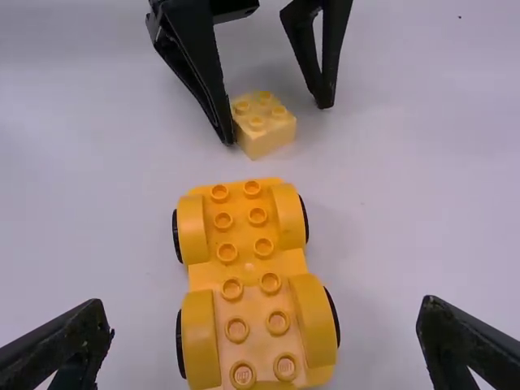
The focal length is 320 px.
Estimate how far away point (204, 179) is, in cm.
18.9
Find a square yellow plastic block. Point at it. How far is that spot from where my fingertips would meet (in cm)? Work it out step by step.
Where the fingertips would meet: pixel (263, 315), depth ≈ 9.5 cm
Square yellow plastic block: pixel (266, 123), depth ≈ 18.9 cm
Forward = object depth - fingertip depth = 18.9 - 9.5 = 9.4 cm
Right of the fingertips ≈ 0.2 cm
Down from the fingertips ≈ -7.9 cm
Distance = sqrt(forward^2 + right^2 + down^2) = sqrt(9.4^2 + 0.2^2 + (-7.9)^2) = 12.3 cm
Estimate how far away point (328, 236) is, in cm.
17.0
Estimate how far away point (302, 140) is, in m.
0.208
